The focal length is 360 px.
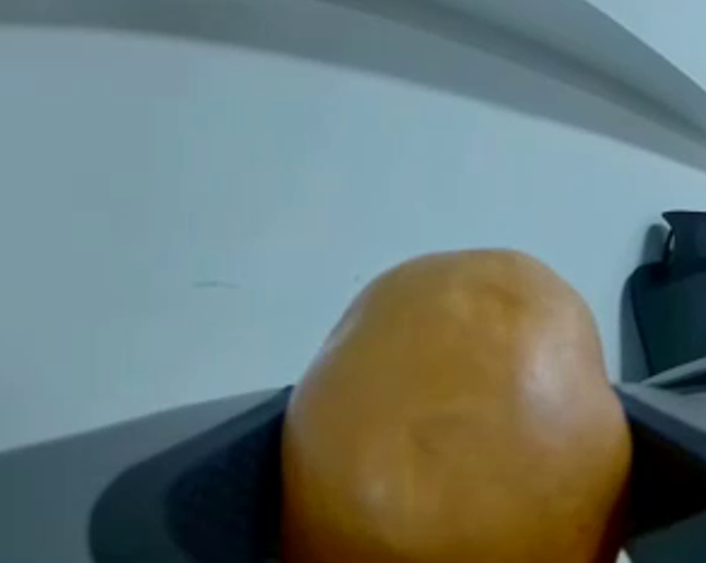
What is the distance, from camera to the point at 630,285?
70.5cm

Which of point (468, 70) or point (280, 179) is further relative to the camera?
point (468, 70)

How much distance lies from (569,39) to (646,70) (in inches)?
9.95

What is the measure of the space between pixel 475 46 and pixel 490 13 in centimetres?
6.6

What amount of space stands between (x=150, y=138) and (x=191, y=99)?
63 mm

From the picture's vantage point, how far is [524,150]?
1.826 ft

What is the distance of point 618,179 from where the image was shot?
26.06 inches

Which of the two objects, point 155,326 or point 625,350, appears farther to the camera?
point 625,350

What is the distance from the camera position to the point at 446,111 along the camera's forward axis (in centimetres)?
49.7

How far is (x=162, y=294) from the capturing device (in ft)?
1.365

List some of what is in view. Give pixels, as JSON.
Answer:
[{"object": "round orange food", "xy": [451, 463]}]

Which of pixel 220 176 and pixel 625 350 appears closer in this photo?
pixel 220 176

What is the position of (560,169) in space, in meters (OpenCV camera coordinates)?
(0.391, -0.209, 0.592)

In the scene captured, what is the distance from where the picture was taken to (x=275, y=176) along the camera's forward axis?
1.433 feet

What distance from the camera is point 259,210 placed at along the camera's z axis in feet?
1.433

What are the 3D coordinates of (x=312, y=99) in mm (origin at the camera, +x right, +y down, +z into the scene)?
(-61, -227, 434)

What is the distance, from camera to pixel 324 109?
441 millimetres

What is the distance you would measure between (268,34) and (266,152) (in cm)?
15.3
